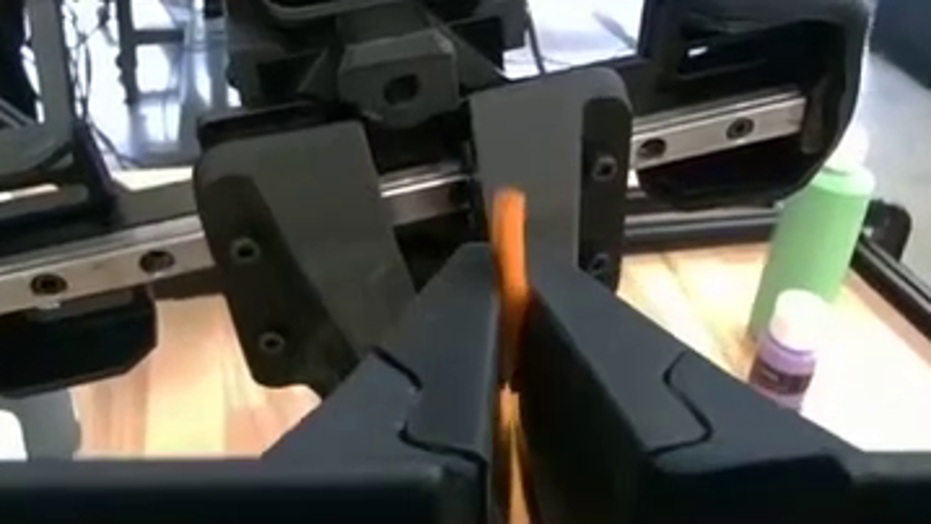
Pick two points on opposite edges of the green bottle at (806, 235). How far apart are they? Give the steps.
Actual size: about 4.7 cm
Edge pixels: (777, 226), (851, 250)
Size in pixels = sqrt((851 - 777)^2 + (250 - 226)^2) = 78 px
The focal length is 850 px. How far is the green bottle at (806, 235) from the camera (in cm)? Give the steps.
Depth = focal length * actual size / size in pixels = 850 * 4.7 / 78 = 51.2 cm
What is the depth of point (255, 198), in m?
0.137
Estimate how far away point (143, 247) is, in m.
0.157
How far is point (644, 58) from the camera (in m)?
0.179
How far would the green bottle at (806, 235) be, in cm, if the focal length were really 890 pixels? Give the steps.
Depth = focal length * actual size / size in pixels = 890 * 4.7 / 78 = 53.6 cm
